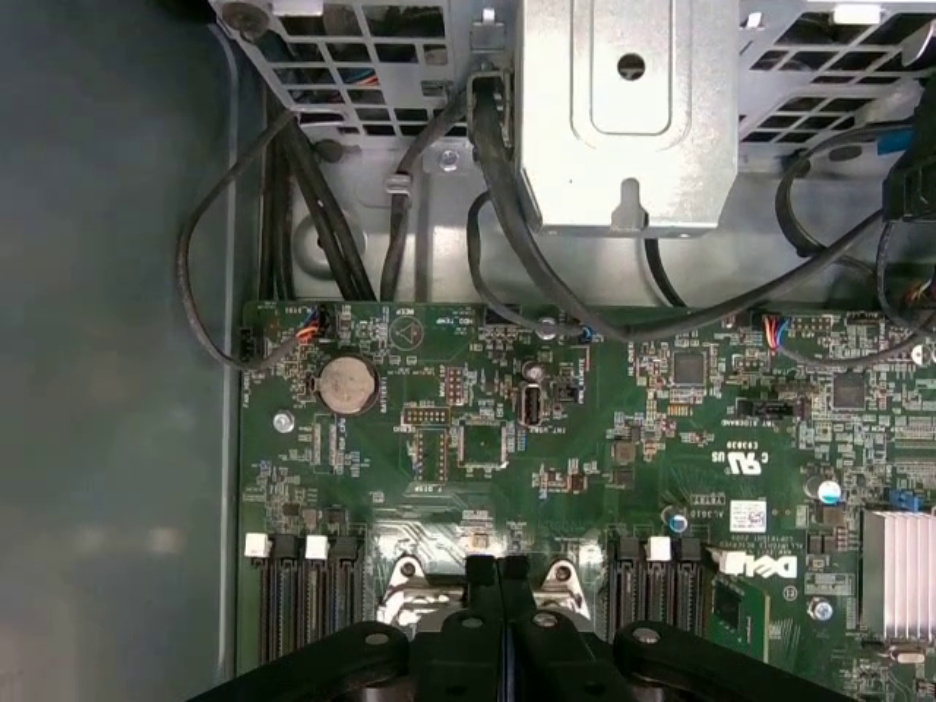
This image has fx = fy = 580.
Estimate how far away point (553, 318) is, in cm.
21.0
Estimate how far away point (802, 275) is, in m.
0.19
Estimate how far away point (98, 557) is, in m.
0.14
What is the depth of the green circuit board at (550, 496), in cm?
20.9
